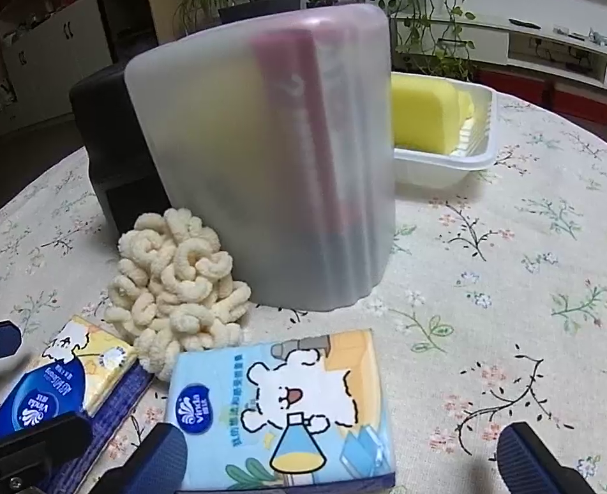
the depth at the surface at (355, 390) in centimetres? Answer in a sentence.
It's 11.4 centimetres away.

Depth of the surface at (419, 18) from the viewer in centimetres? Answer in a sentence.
Its depth is about 148.4 centimetres.

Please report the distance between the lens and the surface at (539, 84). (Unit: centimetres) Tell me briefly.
About 154.5 centimetres.

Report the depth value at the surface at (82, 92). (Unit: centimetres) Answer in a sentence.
It's 17.8 centimetres away.

